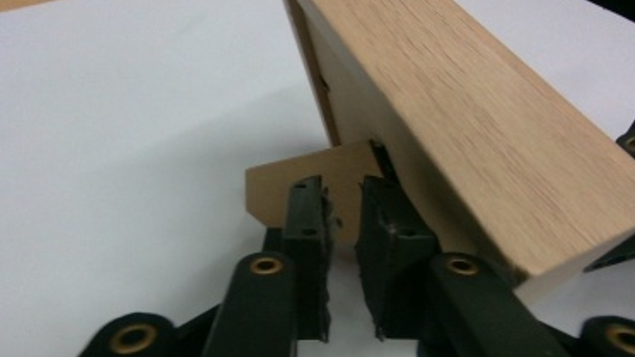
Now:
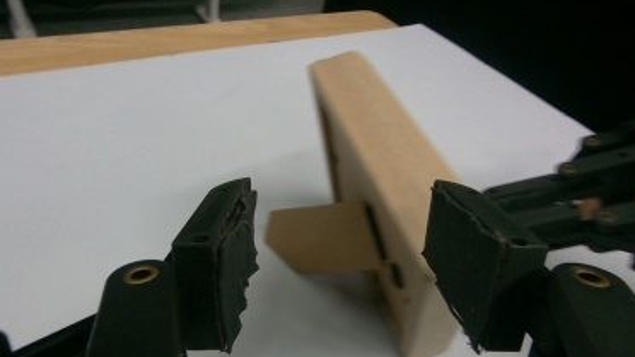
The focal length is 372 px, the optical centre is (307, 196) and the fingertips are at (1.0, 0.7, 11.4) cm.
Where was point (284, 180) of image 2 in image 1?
[263, 128]
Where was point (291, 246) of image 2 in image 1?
[276, 215]
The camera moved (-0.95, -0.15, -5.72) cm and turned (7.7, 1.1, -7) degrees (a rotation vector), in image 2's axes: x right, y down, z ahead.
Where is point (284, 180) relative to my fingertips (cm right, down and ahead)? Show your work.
In image 1: (263, 128)
Lens distortion: small
Corrected for the turn = (263, 128) rotated by (-7.7, -1.1, 7) degrees = (262, 173)
Parallax in x = 262 - 284 = -22 px
Pixels from centre = 262 - 307 = -45 px
Depth = (focal length × move right - pixels from centre × move ahead) / parallax = (372 × (-0.95) - (-45) × (-5.72)) / (-22) = (-353.4 - 257.4) / (-22) = -610.8 / (-22) = 27.8 cm
Right of the camera = (x - centre x) × depth / focal length = (284 - 307) × 27.8 / 372 = -1.7 cm
Down from the camera = (y - centre y) × depth / focal length = (180 - 196) × 27.8 / 372 = -1.2 cm
From the fingertips = (right, down, depth) - fingertips = (-1.7, -1.2, 27.8) - (1.0, 0.7, 11.4) = (-2.7, -1.9, 16.4) cm
Between the fingers? no
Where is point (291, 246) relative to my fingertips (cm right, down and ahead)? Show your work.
In image 1: (276, 215)
Lens distortion: small
Corrected for the turn = (276, 215) rotated by (-7.7, -1.1, 7) degrees = (263, 261)
Parallax in x = 263 - 291 = -28 px
Pixels from centre = 263 - 307 = -44 px
Depth = (focal length × move right - pixels from centre × move ahead) / parallax = (372 × (-0.95) - (-44) × (-5.72)) / (-28) = (-353.4 - 251.68) / (-28) = -605.08 / (-28) = 21.6 cm
Right of the camera = (x - centre x) × depth / focal length = (291 - 307) × 21.6 / 372 = -0.9 cm
Down from the camera = (y - centre y) × depth / focal length = (246 - 196) × 21.6 / 372 = 2.9 cm
From the fingertips = (right, down, depth) - fingertips = (-0.9, 2.9, 21.6) - (1.0, 0.7, 11.4) = (-1.9, 2.2, 10.2) cm
Between the fingers? no
